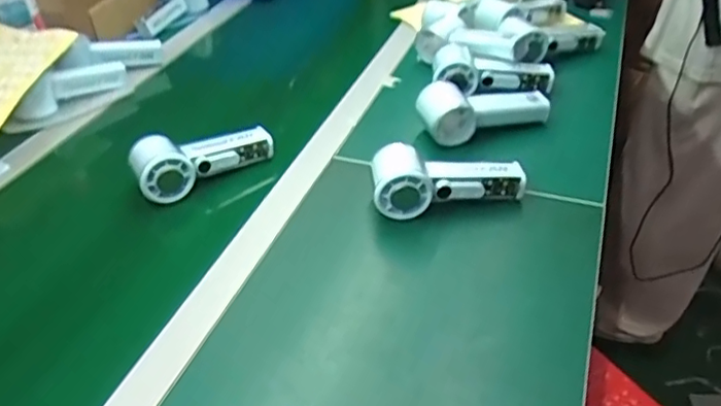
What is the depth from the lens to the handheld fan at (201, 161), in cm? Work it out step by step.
Edge pixels: (139, 188), (266, 129)
True size across the view ≈ 15.7 cm
Size in pixels = √((266 − 139)² + (188 − 129)²) = 140 px
Focal length ≈ 630 px
Distance = focal length × true size / size in pixels = 630 × 15.7 / 140 = 70.7 cm
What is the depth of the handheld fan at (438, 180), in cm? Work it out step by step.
Edge pixels: (372, 181), (526, 181)
True size across the view ≈ 15.3 cm
Size in pixels = 526 − 372 = 154 px
Distance = focal length × true size / size in pixels = 630 × 15.3 / 154 = 62.6 cm
